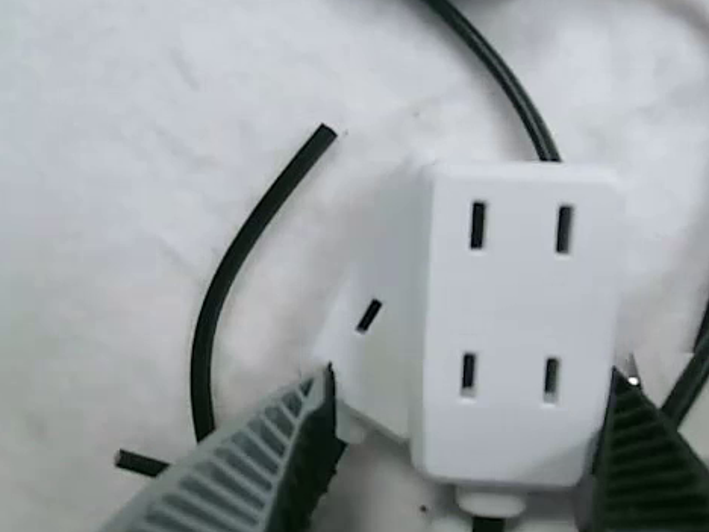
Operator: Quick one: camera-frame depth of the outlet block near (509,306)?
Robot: That's 4.1 inches.
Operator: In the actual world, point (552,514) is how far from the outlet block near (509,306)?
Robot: The distance is about 1.5 inches.
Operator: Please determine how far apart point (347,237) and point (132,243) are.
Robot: They're about 1.5 inches apart.
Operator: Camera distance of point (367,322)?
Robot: Point (367,322) sits about 4.7 inches away.
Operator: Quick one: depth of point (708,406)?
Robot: Point (708,406) sits about 4.6 inches away.
